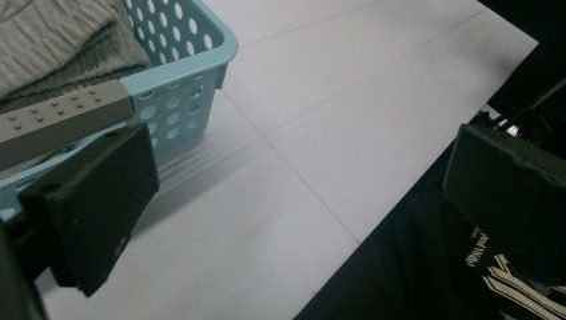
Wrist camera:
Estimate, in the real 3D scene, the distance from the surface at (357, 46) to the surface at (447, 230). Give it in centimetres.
22.1cm.
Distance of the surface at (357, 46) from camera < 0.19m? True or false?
False.
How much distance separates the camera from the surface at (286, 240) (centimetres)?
19.1cm.
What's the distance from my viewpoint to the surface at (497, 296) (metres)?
0.216m.
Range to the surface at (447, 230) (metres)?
0.268m.
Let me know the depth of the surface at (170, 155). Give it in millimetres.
197mm.
